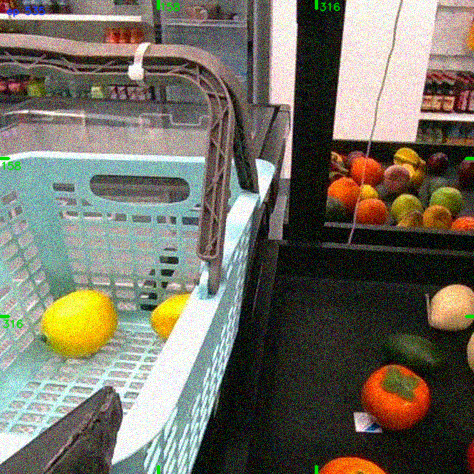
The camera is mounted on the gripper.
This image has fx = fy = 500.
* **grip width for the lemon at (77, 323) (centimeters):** 7.6
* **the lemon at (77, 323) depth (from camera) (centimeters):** 49.1
